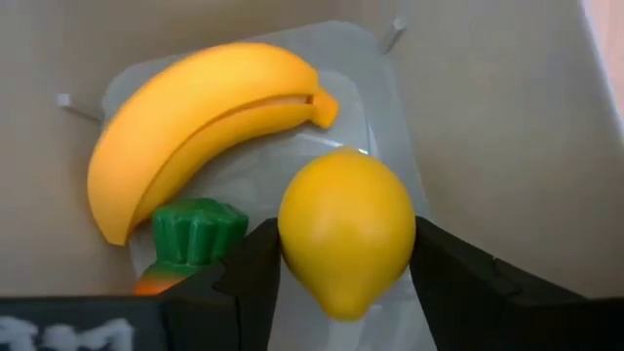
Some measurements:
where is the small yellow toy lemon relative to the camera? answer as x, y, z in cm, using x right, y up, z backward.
(0.9, -1.0, -8.2)

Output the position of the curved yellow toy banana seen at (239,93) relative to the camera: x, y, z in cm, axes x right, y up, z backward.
(-2.4, 2.7, -10.1)

